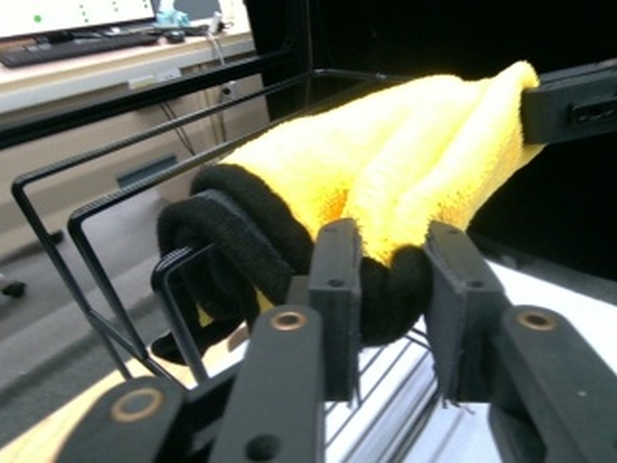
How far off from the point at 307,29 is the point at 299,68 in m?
0.115

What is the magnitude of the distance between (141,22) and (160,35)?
13.9 cm

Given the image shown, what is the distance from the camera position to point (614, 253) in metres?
1.061

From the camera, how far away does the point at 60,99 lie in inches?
46.14

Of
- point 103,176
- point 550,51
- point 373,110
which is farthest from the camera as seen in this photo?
point 103,176

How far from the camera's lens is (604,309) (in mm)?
413

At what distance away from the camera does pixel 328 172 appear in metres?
0.129

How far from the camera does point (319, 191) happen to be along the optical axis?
0.123m

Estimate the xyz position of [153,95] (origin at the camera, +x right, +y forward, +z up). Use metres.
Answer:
(-0.368, 1.036, 0.326)

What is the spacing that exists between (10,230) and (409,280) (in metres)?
1.433

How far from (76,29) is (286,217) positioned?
5.565ft

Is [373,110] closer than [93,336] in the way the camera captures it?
Yes

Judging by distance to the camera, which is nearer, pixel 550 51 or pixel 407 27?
pixel 550 51

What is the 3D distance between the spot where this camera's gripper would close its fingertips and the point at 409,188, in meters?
0.024

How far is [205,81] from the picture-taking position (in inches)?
44.11

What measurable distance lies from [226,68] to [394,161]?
1.129 metres

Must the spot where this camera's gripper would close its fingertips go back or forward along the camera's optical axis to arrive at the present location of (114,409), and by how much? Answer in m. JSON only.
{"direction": "back", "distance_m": 0.053}

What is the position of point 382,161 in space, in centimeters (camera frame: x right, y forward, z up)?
(2.3, 12.9, 2.2)

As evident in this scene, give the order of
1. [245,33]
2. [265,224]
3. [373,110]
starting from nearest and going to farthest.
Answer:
[265,224], [373,110], [245,33]

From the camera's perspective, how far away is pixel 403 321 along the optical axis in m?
0.089

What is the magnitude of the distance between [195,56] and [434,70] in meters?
0.773

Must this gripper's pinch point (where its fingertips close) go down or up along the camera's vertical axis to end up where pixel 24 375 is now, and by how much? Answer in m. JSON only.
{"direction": "down", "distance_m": 0.415}

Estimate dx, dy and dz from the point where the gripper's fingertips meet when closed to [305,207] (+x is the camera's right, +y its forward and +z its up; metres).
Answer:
(-0.020, 0.004, 0.014)

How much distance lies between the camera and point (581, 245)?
111.6cm

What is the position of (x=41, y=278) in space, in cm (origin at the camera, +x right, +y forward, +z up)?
(-101.9, 169.3, -18.2)

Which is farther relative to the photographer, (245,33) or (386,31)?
(245,33)

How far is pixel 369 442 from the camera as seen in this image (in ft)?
1.101
